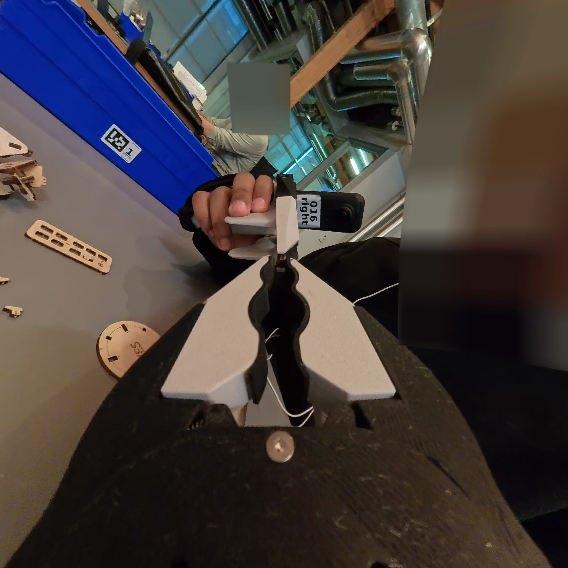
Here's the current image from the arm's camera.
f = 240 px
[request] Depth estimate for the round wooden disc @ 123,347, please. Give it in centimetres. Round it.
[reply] Depth: 17 centimetres.
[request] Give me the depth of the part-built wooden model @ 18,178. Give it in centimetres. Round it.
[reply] 16 centimetres or so.
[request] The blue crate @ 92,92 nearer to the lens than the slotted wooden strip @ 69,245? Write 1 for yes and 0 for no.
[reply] 0
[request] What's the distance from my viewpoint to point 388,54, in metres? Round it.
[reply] Roughly 2.16 metres.
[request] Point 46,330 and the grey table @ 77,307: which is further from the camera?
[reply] Farther: the grey table @ 77,307
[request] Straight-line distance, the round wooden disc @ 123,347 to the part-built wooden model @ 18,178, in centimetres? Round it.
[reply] Roughly 13 centimetres.
